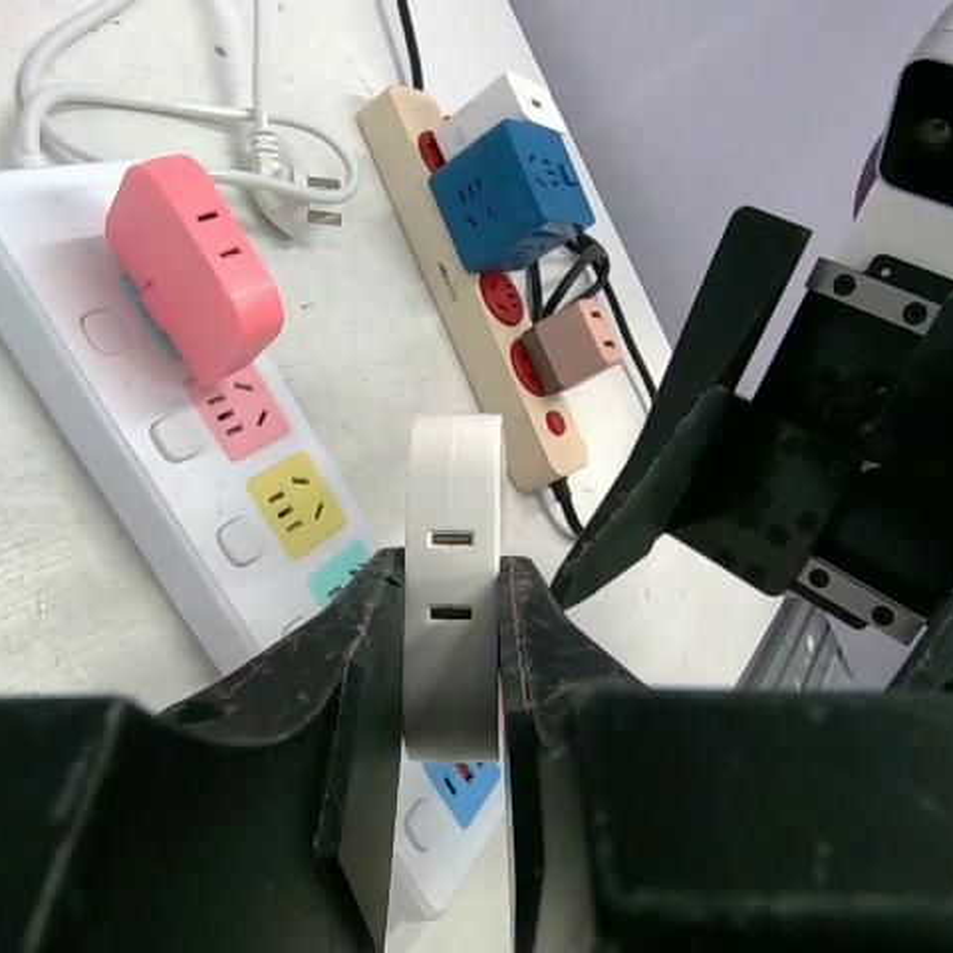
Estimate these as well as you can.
Would a camera move just long enough to touch the beige power strip at (x=546, y=451) be too short to touch the pink rectangular plug block at (x=207, y=288)?
=> no
If the image is read out row by row starting from the top, is the pink rectangular plug block at (x=207, y=288) reached after the beige power strip at (x=546, y=451)?
=> no
If you set aside whichever of the pink rectangular plug block at (x=207, y=288) and the beige power strip at (x=546, y=451) is farther from the camera, is the pink rectangular plug block at (x=207, y=288) what remains?
=> yes
After giving the photo a quarter turn to the right, is the gripper below or above the white plastic power strip at (x=189, y=485)?
=> below
Would a small rightward step of the gripper, as seen by the wrist camera, shrink its side-to-side gap to the white plastic power strip at (x=189, y=485)?
=> no
Turn the image upside down: which of the pink rectangular plug block at (x=207, y=288) or the white plastic power strip at (x=189, y=485) would now appear higher?
=> the white plastic power strip
